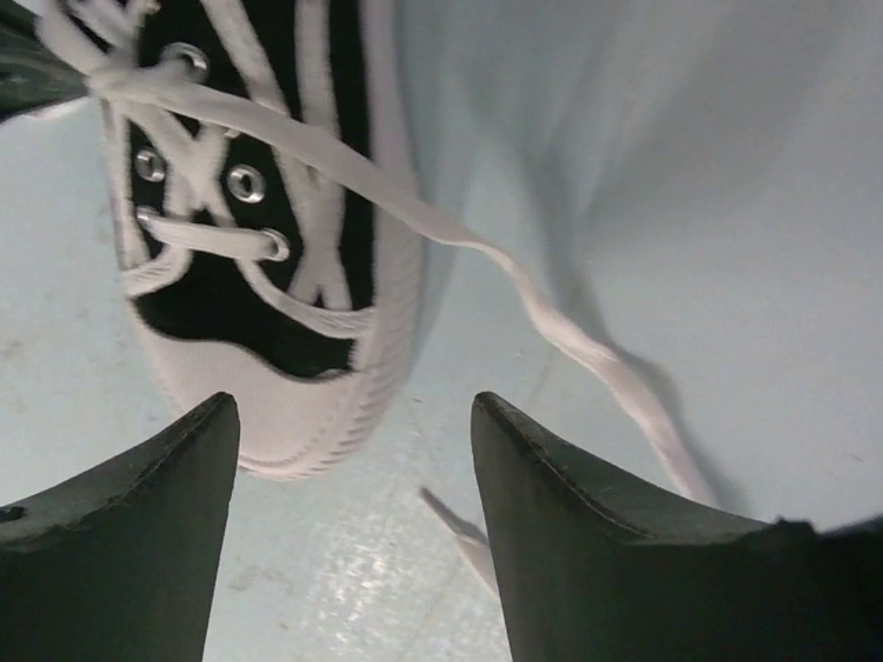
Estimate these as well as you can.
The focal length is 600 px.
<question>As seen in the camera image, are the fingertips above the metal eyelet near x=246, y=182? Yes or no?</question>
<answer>no</answer>
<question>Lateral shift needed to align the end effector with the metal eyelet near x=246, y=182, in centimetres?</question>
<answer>left 2.5 cm</answer>
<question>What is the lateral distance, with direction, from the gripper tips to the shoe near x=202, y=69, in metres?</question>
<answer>left 0.030 m</answer>
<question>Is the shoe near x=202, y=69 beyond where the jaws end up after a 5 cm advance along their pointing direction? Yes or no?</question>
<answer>no</answer>
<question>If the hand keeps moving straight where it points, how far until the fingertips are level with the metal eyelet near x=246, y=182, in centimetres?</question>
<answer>approximately 3.3 cm</answer>
